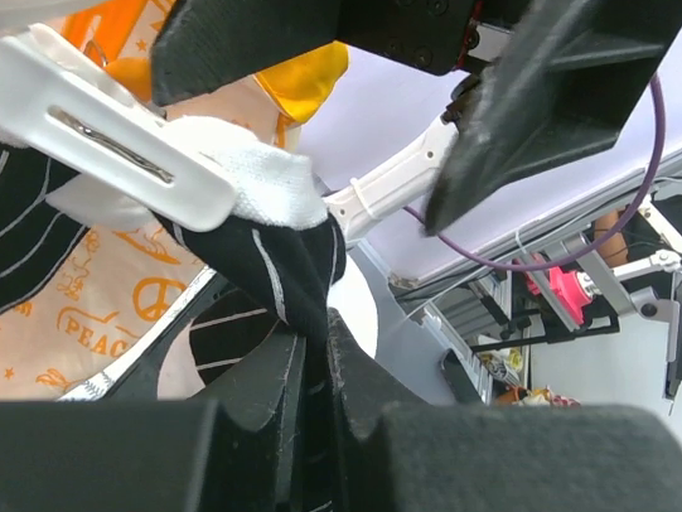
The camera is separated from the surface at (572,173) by 784 millimeters.
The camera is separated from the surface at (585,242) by 803 millimeters.
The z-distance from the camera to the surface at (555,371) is 2941 millimeters.
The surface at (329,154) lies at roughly 888 millimeters from the camera.
